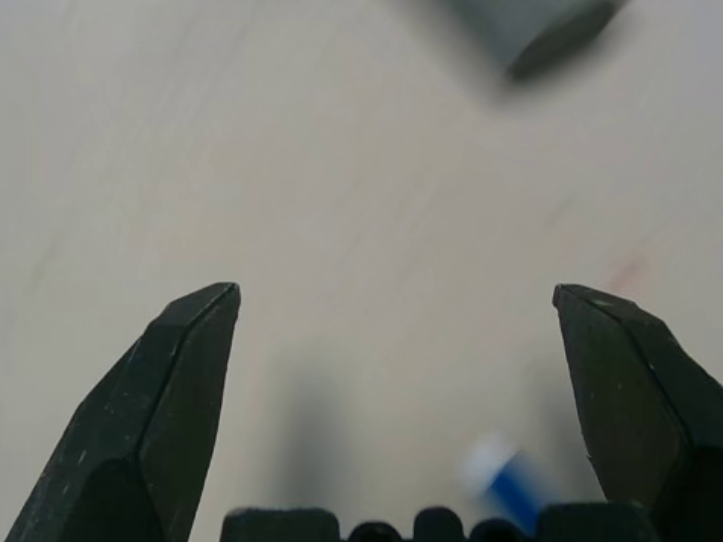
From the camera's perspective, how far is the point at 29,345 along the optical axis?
16.1 cm

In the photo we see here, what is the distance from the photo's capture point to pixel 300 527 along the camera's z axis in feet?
0.204

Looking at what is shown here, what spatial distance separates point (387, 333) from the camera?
0.173 m

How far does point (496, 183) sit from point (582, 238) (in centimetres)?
3.1

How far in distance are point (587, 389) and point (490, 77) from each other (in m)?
0.125

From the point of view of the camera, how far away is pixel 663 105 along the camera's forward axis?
20.4 cm

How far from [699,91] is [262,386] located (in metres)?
0.176

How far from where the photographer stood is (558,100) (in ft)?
0.657

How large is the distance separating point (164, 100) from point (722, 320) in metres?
0.184

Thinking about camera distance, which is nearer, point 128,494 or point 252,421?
point 128,494

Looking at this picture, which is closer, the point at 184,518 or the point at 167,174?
the point at 184,518

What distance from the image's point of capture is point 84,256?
6.65 inches

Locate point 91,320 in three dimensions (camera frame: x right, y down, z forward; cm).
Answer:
(-7.5, 1.4, 16.4)

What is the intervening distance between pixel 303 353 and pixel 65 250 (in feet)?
0.246

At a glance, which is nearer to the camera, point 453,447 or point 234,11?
point 453,447

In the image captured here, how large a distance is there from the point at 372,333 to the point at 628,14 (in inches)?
5.85

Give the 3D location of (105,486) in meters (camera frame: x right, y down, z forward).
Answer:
(-0.031, 0.027, 0.072)

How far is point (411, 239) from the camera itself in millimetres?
181

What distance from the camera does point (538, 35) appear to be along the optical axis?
20.2 centimetres

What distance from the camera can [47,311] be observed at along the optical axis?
0.164 meters

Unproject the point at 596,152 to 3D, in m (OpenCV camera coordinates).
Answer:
(0.076, -0.039, 0.196)

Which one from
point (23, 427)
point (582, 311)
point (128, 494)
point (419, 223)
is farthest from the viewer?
point (419, 223)

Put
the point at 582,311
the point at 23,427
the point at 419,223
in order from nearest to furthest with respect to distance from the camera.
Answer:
the point at 582,311, the point at 23,427, the point at 419,223
